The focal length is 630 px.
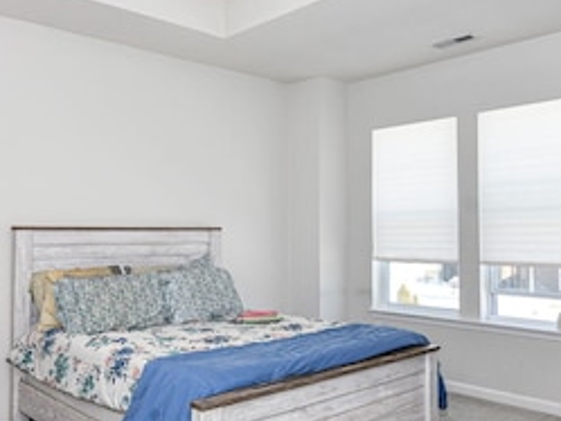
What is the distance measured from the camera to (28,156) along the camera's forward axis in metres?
3.93

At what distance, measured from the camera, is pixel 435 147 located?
4787 mm

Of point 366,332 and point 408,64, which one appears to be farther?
point 408,64

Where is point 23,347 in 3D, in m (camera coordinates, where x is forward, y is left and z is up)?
(3.66, 1.47, -0.80)

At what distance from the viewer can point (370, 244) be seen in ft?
17.1

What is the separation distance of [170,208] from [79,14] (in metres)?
1.44

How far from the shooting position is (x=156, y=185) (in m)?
4.53

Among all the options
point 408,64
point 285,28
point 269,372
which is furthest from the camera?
point 408,64

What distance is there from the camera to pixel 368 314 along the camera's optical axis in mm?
5215

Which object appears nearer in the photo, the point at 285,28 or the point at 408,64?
the point at 285,28

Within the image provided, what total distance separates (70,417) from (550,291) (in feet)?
10.2

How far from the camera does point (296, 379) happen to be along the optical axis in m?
2.64

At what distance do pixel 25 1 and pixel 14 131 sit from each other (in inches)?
30.2

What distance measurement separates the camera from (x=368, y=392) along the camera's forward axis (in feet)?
9.67

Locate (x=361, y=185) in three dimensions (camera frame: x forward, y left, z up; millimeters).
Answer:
(5298, -697, 199)

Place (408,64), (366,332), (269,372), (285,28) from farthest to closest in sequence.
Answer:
(408,64) > (285,28) > (366,332) > (269,372)

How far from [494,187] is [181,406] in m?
2.94

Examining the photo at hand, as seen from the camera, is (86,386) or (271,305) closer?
(86,386)

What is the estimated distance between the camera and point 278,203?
534 centimetres

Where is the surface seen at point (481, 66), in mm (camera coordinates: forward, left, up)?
(4515, -1454, 1030)

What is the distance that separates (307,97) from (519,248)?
2.13 meters

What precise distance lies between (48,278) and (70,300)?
330mm

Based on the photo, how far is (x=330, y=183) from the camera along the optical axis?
5.25 m
